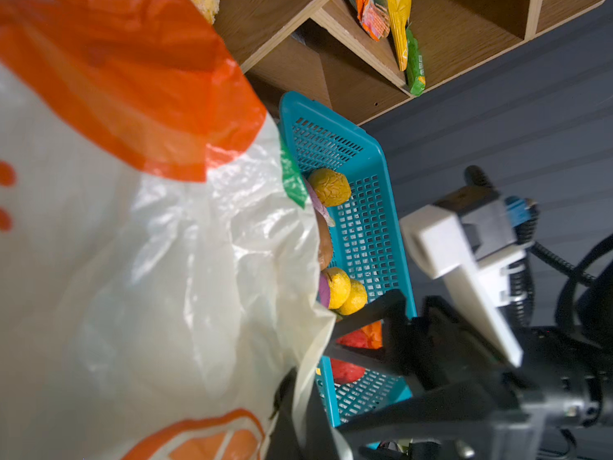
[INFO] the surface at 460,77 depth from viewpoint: 504 millimetres
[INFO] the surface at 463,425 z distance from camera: 126 millimetres
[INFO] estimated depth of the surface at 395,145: 589 millimetres
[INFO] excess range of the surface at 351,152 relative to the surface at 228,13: 196 millimetres
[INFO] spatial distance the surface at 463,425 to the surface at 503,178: 499 millimetres
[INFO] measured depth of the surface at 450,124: 528 millimetres
